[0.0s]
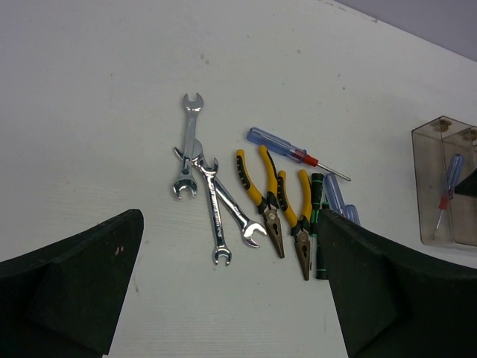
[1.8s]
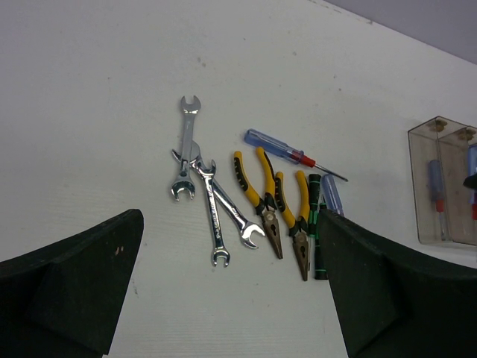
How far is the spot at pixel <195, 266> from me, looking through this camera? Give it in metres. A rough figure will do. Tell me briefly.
0.37 metres or so.

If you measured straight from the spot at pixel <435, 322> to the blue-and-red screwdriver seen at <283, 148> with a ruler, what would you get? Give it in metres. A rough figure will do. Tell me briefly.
Close to 0.39 metres.

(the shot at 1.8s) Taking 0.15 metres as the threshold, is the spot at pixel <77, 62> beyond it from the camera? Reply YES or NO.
YES.

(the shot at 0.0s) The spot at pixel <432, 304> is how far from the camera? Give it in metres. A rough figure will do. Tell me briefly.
Close to 0.06 metres.

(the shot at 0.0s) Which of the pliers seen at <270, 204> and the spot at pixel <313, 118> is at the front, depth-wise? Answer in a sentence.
It looks like the pliers seen at <270, 204> is nearer.

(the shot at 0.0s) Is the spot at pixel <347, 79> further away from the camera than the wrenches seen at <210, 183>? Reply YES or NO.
YES.

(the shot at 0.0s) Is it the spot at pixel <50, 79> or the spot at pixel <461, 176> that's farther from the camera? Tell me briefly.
the spot at pixel <461, 176>

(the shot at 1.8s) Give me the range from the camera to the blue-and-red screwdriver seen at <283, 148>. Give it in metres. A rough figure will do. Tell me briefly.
0.44 metres, roughly.

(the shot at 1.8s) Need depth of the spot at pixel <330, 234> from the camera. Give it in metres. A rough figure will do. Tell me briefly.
0.13 metres from the camera.

